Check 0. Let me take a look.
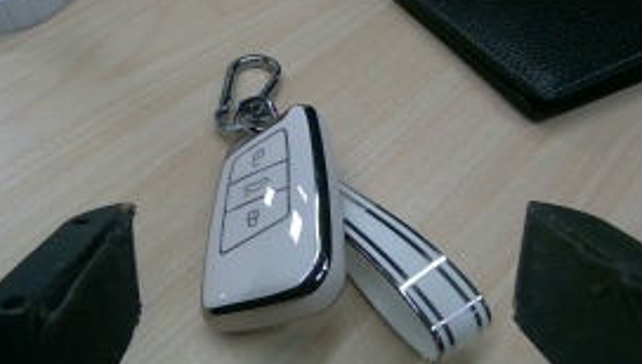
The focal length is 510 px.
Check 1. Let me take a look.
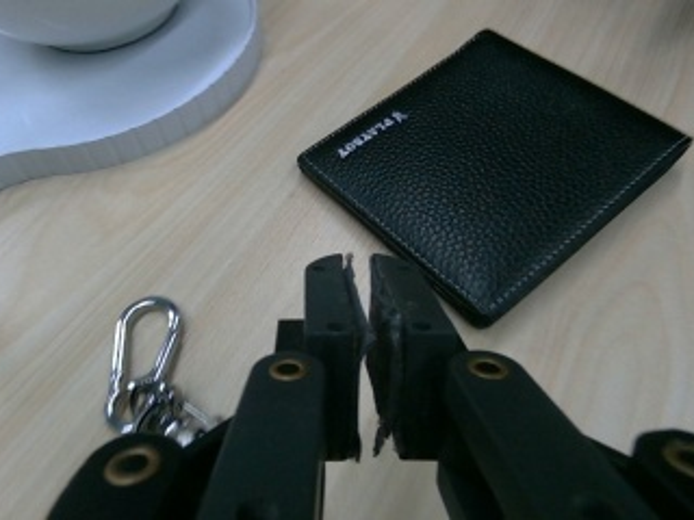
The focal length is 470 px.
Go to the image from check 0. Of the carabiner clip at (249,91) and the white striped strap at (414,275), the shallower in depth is the white striped strap.
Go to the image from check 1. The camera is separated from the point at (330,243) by 17.5 centimeters.
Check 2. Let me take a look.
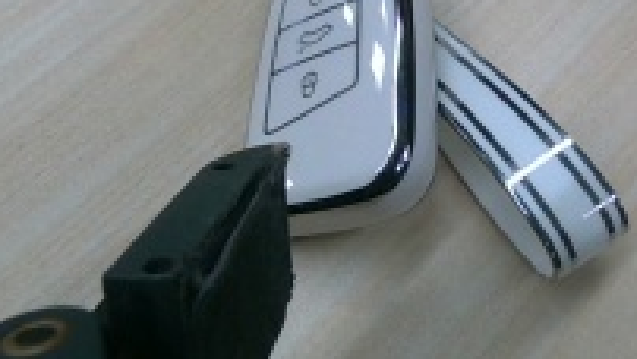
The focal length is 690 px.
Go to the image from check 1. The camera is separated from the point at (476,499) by 6.2 centimeters.
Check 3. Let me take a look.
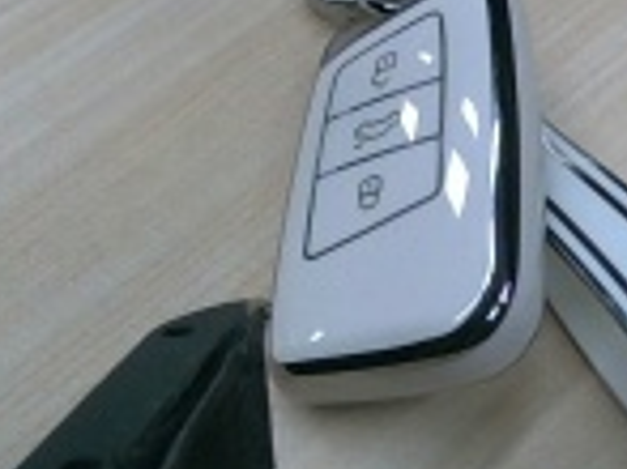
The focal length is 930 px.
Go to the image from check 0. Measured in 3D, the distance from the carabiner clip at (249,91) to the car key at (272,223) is 8.4 centimeters.
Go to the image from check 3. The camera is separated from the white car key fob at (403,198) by 13.0 centimeters.
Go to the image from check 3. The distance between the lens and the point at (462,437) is 13.5 centimeters.
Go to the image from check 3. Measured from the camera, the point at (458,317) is 11.9 centimeters away.
